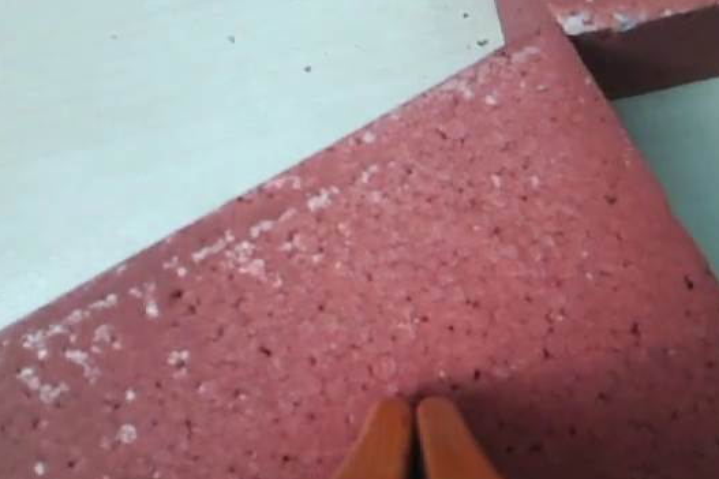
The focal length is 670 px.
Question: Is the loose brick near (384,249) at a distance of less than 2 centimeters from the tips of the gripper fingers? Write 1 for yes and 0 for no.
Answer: 0

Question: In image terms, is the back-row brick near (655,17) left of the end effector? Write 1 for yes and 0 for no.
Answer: 0

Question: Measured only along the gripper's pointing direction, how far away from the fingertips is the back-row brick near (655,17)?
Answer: Approximately 4.5 centimeters.

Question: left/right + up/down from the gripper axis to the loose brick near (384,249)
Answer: 0.6 centimeters to the left / 3.2 centimeters up.

